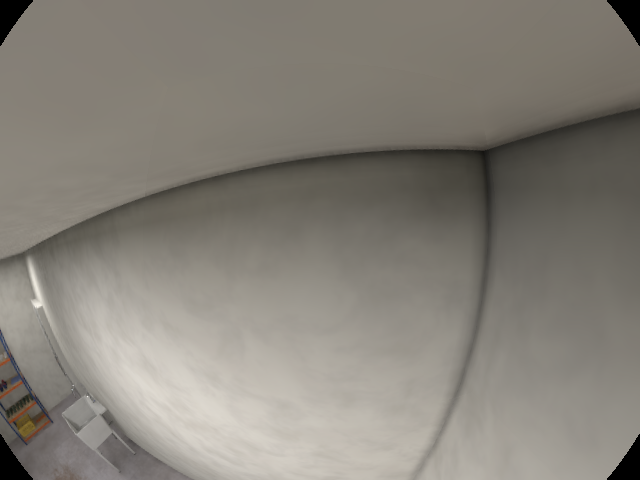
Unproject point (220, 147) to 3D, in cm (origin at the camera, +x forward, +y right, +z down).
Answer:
(22.2, -11.2, -10.4)

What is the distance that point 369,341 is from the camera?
0.420 m

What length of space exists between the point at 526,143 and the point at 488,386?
424 mm

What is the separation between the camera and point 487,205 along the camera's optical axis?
0.331 meters

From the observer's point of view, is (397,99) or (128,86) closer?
(128,86)

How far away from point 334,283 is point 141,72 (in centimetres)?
39.7

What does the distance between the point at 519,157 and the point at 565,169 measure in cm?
9.4

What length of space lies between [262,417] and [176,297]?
455 mm

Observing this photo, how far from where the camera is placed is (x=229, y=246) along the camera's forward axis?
1.409 ft

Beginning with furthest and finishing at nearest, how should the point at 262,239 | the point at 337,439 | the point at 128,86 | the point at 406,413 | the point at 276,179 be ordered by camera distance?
1. the point at 337,439
2. the point at 406,413
3. the point at 262,239
4. the point at 276,179
5. the point at 128,86

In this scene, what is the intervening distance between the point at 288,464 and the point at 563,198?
3.870 ft

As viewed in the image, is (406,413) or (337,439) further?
(337,439)

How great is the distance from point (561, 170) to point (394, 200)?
0.875ft

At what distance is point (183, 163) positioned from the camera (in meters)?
0.251

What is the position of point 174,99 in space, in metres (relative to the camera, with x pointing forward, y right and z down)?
(0.096, -0.086, -0.084)

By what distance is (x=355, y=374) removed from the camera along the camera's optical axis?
0.443 metres

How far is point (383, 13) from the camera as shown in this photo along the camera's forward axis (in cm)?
5.2

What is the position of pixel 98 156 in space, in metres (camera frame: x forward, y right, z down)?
(0.125, -0.204, -0.077)

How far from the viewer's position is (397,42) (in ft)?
0.235

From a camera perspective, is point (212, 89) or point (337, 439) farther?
point (337, 439)

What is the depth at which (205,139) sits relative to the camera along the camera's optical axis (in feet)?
0.602

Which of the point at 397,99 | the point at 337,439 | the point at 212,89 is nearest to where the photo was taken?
the point at 212,89

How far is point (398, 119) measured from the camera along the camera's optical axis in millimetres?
189
